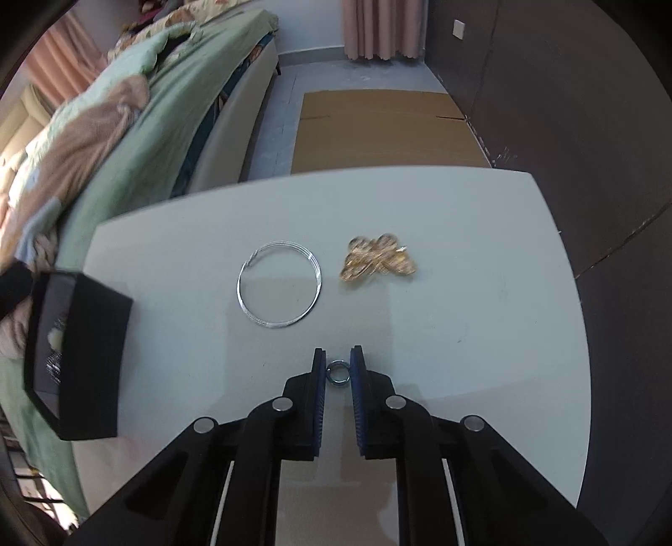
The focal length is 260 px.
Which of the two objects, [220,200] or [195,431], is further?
[220,200]

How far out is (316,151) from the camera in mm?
790

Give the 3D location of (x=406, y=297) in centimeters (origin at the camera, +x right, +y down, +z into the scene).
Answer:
(4.0, 0.5, 14.1)

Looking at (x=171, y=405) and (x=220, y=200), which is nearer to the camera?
(x=171, y=405)

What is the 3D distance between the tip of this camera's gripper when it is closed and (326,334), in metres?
0.016

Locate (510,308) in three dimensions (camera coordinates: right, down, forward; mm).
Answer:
(106, 13, 130)

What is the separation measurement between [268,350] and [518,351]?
14.7 centimetres

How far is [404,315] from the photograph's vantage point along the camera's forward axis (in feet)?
0.452

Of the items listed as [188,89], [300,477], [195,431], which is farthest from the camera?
[188,89]

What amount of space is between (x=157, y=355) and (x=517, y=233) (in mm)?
263

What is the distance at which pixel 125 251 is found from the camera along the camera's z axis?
0.574ft

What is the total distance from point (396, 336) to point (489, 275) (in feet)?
0.231

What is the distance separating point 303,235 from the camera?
0.526ft

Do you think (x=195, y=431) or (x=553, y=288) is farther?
(x=553, y=288)

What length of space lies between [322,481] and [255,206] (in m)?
0.181

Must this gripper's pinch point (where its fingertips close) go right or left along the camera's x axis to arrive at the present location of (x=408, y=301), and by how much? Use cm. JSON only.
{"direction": "right", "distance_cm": 3.9}

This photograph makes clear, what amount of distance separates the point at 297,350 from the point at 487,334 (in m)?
0.108

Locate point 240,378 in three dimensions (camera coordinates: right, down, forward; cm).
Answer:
(-5.4, 5.2, 13.5)

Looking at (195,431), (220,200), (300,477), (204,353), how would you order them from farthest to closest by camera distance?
(220,200)
(204,353)
(300,477)
(195,431)

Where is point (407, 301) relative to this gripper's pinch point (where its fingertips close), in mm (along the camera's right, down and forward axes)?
(39, -29, 11)

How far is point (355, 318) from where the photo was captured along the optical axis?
0.460 ft

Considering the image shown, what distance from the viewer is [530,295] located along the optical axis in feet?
0.428

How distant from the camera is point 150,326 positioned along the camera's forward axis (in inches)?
5.89

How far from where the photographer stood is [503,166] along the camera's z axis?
64.3 cm

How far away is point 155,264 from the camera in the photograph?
16.6 cm

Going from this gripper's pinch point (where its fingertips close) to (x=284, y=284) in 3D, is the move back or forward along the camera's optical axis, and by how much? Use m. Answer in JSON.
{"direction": "forward", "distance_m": 0.022}

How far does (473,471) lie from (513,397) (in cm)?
9.7
